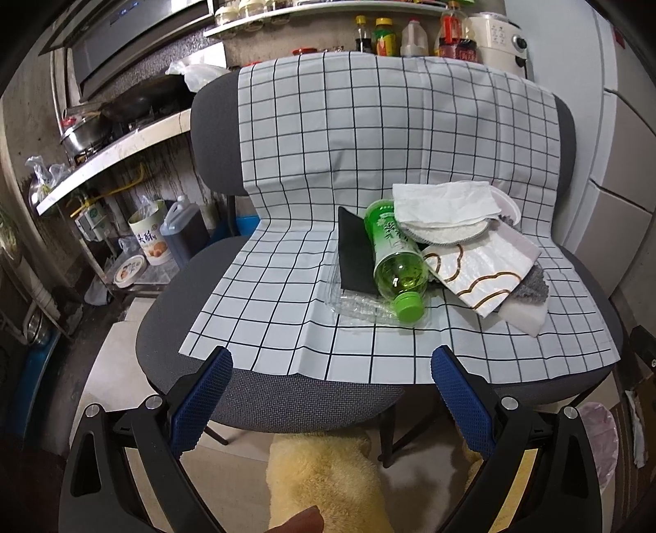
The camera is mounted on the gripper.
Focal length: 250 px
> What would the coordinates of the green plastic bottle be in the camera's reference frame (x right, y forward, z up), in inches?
3.1, 11.1, 0.5
